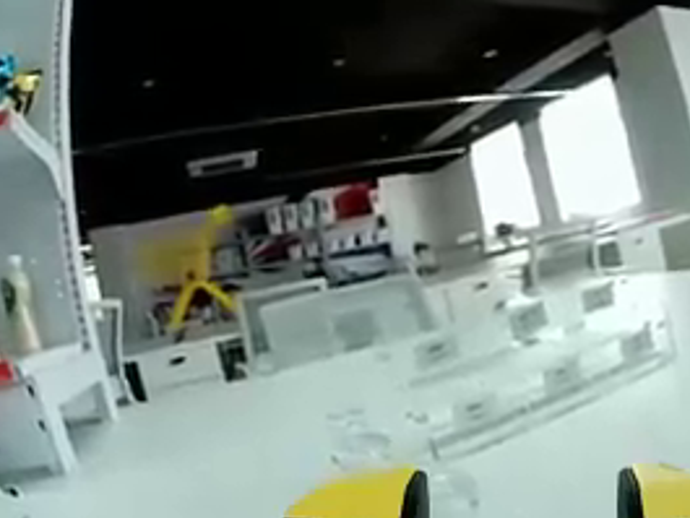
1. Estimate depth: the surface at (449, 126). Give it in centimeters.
Around 574cm
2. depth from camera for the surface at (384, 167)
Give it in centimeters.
Around 607cm
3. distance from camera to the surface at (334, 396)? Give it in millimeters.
Around 934mm
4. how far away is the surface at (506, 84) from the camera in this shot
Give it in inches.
Around 214in
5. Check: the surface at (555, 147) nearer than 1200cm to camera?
Yep
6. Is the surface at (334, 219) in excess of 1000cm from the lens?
Nope
